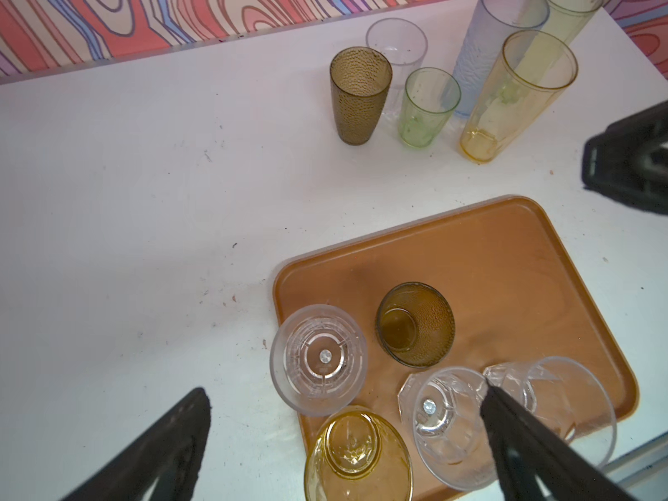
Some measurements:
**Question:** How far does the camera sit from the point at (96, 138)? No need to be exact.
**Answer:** Approx. 0.42 metres.

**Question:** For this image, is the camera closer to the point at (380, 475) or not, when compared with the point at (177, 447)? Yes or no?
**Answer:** No.

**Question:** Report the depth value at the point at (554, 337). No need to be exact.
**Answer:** Approx. 0.33 metres.

